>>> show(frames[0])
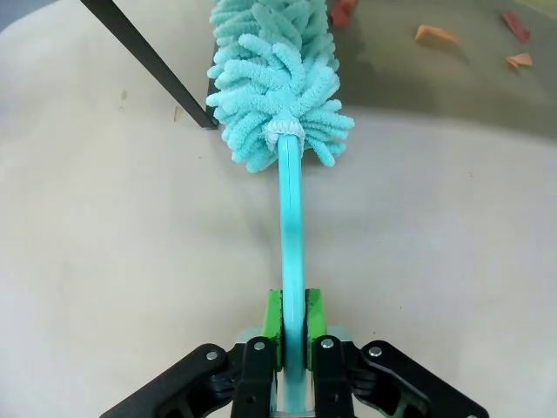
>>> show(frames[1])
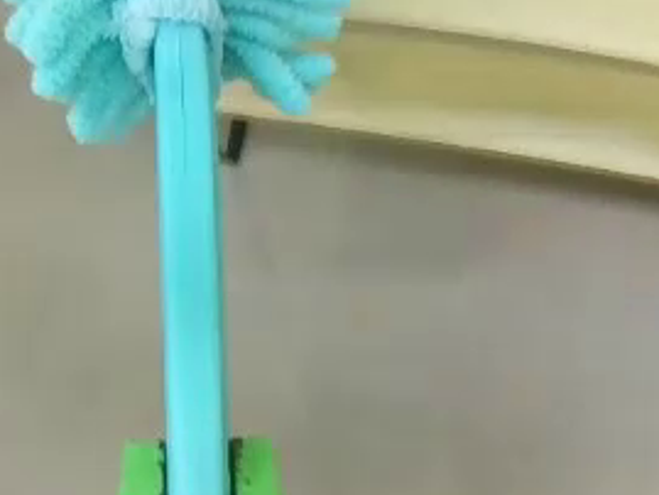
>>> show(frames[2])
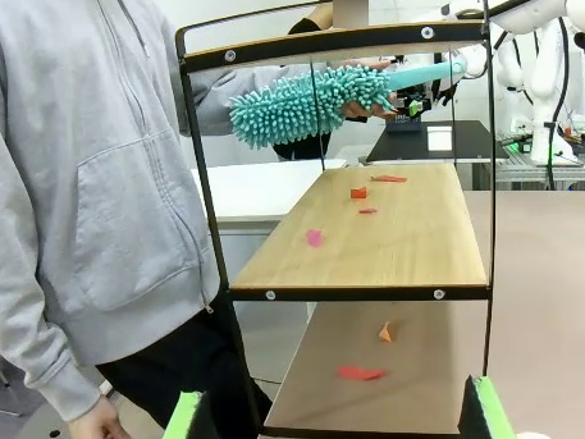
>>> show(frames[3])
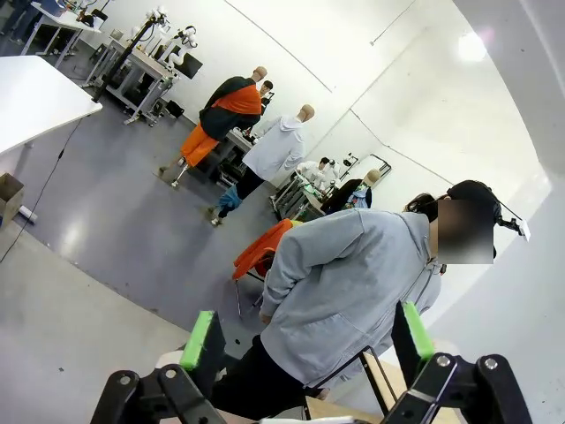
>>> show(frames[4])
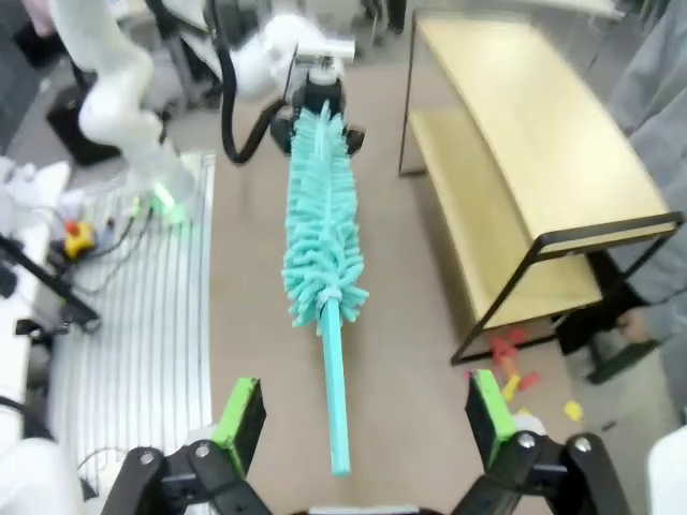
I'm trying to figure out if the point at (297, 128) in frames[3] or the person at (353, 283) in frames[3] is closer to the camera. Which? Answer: The person at (353, 283) in frames[3]
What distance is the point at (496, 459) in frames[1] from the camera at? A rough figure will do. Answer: 63 cm
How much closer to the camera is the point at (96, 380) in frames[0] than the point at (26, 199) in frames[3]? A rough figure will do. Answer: 144 cm
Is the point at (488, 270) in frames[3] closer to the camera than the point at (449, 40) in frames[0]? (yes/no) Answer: No
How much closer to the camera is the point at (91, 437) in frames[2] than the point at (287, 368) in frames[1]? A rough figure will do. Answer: 16 cm
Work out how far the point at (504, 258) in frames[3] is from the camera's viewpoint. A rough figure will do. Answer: 186 cm
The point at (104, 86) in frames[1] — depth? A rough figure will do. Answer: 15 cm
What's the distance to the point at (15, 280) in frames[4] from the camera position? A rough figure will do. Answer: 75 cm
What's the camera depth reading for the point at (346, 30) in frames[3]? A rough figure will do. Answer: 517 cm
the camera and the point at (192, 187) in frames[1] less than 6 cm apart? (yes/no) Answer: No
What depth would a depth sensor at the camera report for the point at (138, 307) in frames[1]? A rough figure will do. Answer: 68 cm
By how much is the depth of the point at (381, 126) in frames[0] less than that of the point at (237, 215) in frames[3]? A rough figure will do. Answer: 394 cm
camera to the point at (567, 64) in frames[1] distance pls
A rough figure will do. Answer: 49 cm
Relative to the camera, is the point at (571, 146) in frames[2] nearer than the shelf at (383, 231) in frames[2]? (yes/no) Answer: No
